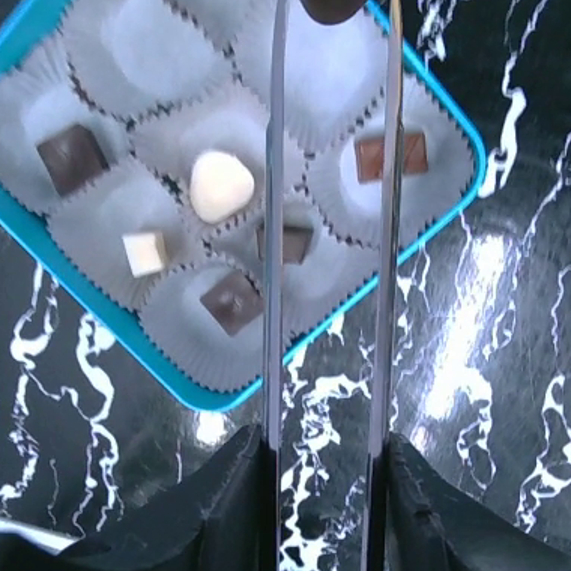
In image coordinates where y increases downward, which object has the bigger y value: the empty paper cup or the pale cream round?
the pale cream round
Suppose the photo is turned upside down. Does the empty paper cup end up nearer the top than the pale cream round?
no
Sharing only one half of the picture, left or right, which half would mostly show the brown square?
right
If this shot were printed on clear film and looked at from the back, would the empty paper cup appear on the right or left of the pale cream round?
left
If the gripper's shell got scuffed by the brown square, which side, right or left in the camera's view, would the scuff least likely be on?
left
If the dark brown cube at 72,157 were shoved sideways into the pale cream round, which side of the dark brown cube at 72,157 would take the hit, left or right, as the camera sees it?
right
